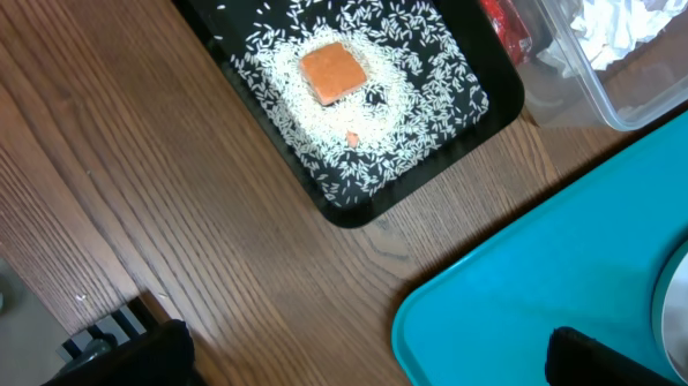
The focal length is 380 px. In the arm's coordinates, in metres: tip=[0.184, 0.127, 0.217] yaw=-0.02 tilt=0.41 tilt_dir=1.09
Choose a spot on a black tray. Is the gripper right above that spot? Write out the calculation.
Black tray: at (211, 22)
Spot straight below the gripper: (319, 223)
Gap right in the picture ≈ -0.081 m
Gap up in the picture ≈ 0.156 m
Picture right, in the arm's axes = (cos(yaw), sin(yaw)) = (cos(-0.02), sin(-0.02)) = (1.000, -0.020)
Picture up, in the arm's axes = (-sin(yaw), cos(yaw)) = (0.020, 1.000)
Move = gap right · picture right + gap up · picture up = -0.081 · (1.000, -0.020) + 0.156 · (0.020, 1.000) = (-0.078, 0.158) m
Goal = tip + move = (0.184, 0.127) + (-0.078, 0.158) = (0.106, 0.285) m
Length of the move = √((-0.078)² + 0.158²) = 0.176 m
Lined up (within 0.02 m)? 0.176 ≥ 0.02, so no
